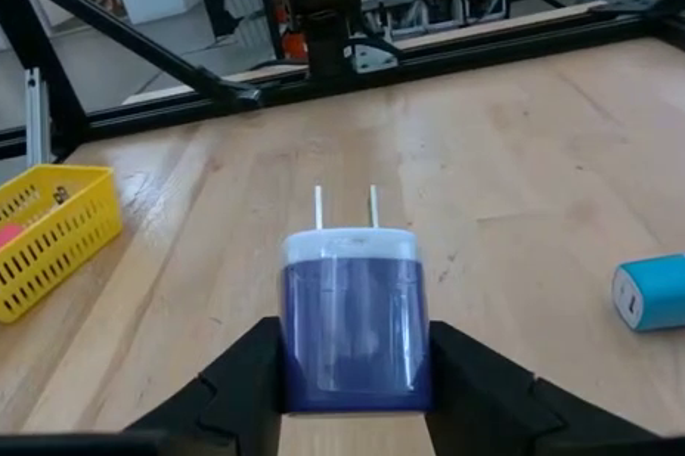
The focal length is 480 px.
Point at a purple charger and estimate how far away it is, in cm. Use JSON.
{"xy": [355, 329], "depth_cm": 8.3}
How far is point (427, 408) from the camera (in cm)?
8.5
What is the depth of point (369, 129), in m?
0.497
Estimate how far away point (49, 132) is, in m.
0.602
